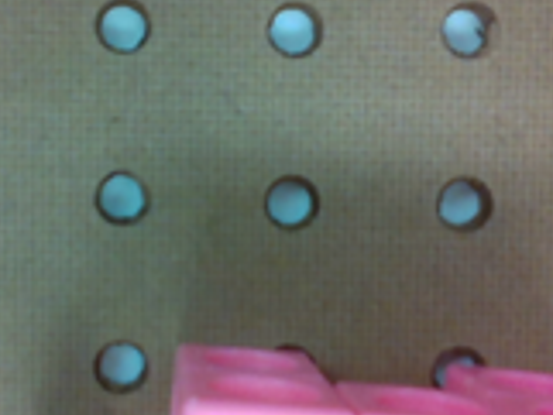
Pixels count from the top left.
I need the actual distance from the spot at pixel 338,241 to the spot at pixel 142,60, not the on-screen one. I need it in cm. A rough figure will do. Say it as you would aloud. -> four centimetres
What's the camera depth reading for the spot at pixel 400,392? I need it in cm. A rough figure will do. Say it as you would aloud. -> thirteen centimetres
What's the depth of the spot at pixel 424,186 in this frame? I need it in cm. A rough figure will do. Say it as you would aloud. -> sixteen centimetres
How far off is the spot at pixel 486,162 from the spot at pixel 400,392? I need it in cm. A rough figure will do. Say it as you would aloud. -> four centimetres
Depth of the spot at pixel 486,162 from the viewer? I need it in cm. A rough figure will do. Say it as you would aloud. -> sixteen centimetres
